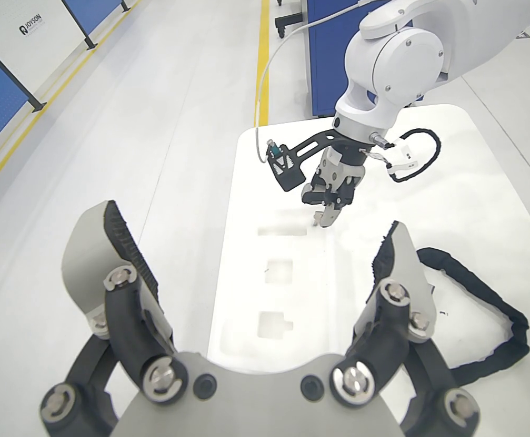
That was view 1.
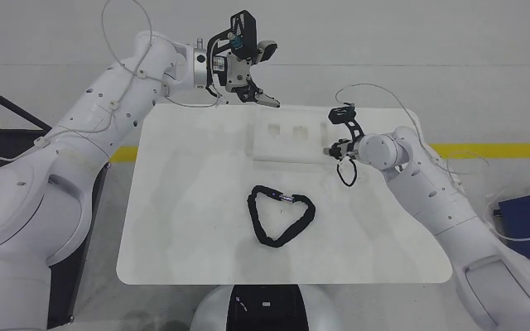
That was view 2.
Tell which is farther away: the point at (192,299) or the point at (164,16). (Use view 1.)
The point at (164,16).
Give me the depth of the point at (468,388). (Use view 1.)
0.3 meters.
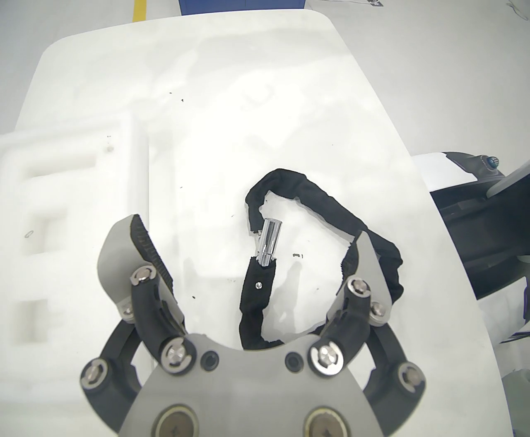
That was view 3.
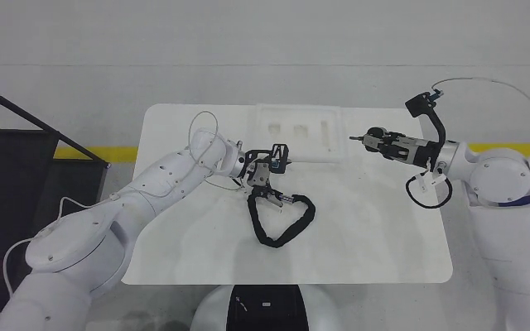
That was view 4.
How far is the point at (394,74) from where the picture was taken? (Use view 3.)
1.2 meters.
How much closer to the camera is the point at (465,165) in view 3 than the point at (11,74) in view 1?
1.6 meters.
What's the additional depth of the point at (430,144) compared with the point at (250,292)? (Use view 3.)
0.9 meters.
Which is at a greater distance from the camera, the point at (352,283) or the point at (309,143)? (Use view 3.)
The point at (309,143).
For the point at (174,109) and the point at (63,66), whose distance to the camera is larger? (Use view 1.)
The point at (63,66).
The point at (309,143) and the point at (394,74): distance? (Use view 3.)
1.6 meters.
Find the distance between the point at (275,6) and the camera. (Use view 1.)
2.7 meters.
